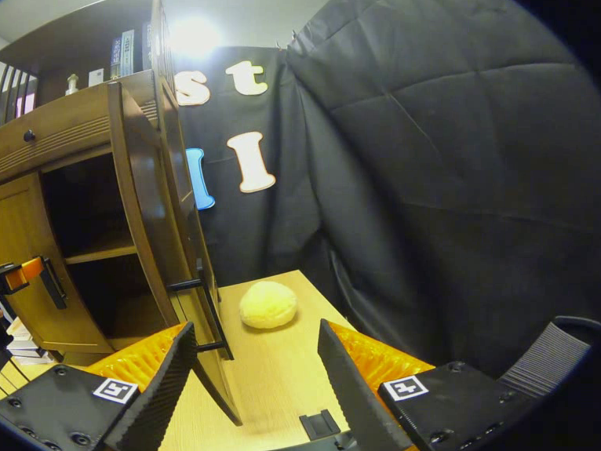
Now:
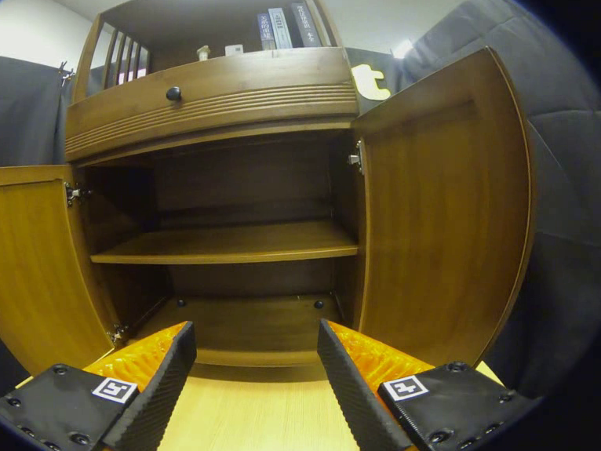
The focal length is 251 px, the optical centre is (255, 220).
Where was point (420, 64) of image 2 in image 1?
[299, 55]
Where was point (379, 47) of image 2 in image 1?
[269, 41]
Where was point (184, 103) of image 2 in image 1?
[38, 141]
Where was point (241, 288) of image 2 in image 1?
[131, 285]
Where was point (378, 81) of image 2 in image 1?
[256, 76]
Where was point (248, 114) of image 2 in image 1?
[76, 144]
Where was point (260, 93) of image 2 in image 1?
[84, 125]
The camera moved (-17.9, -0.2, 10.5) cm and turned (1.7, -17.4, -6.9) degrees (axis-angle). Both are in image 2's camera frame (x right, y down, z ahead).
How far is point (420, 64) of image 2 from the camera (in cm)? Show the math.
Same point in image 1: (299, 55)
Lens distortion: too large to triangulate
Depth ~ 78.4 cm
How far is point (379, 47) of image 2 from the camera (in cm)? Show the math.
Same point in image 1: (269, 41)
Lens distortion: too large to triangulate
Depth ~ 97.3 cm
